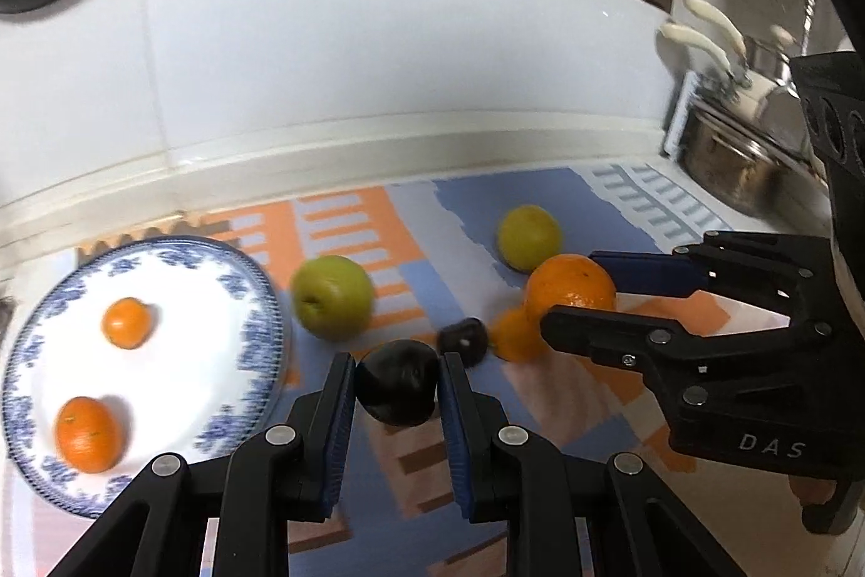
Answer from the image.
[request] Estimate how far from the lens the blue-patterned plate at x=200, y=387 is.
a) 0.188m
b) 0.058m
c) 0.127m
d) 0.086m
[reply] a
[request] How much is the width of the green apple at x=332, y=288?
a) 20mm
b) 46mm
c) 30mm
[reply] b
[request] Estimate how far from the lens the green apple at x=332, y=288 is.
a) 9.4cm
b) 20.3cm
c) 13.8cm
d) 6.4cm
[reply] b
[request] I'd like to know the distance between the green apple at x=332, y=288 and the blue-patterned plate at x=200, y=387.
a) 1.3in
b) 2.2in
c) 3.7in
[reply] c
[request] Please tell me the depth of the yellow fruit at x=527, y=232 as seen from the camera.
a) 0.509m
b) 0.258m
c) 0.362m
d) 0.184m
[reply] b
